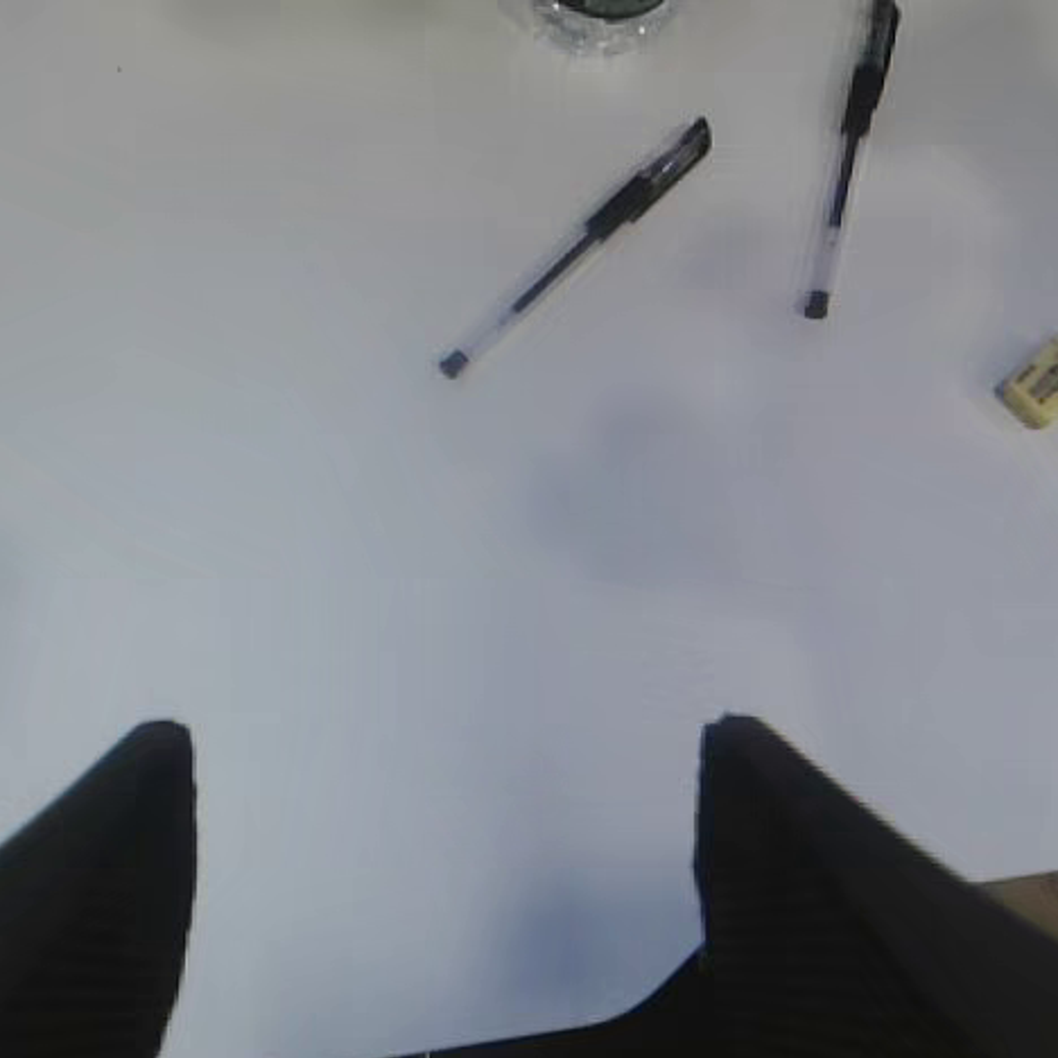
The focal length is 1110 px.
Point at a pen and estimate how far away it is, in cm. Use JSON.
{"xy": [674, 163], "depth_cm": 44.2}
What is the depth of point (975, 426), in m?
0.432
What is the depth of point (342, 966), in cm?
37.1
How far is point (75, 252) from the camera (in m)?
0.422
